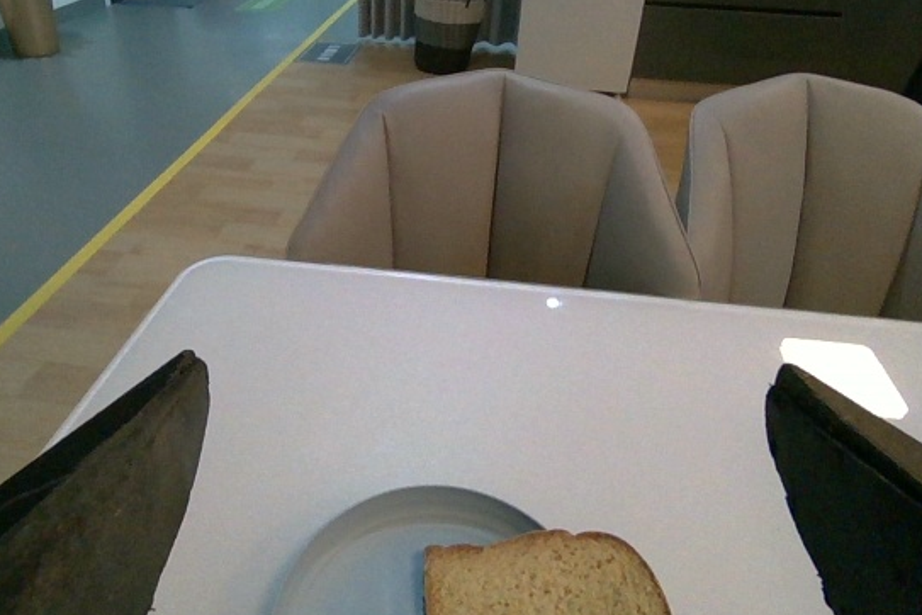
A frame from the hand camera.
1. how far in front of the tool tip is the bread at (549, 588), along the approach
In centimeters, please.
about 17.1 centimeters
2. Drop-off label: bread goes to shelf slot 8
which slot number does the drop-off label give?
Slot 8
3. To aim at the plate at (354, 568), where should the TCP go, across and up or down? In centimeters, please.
left: 5.4 centimeters, then down: 35.1 centimeters
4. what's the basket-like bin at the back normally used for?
It's normally used for holding laundry, trash or other loose items.
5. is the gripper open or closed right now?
Open, jaws wide apart
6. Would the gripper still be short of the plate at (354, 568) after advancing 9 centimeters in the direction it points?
yep
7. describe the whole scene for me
A white table with rounded corners has a slice of bread on a grey-blue plate, with dark gripper jaws on either side of the view. Two beige padded chairs sit at the far side of the table. Behind them are a wood-look floor, a yellow line bordering a blue-grey floor area, and a basket near a curtain.
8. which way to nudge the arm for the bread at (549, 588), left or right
right
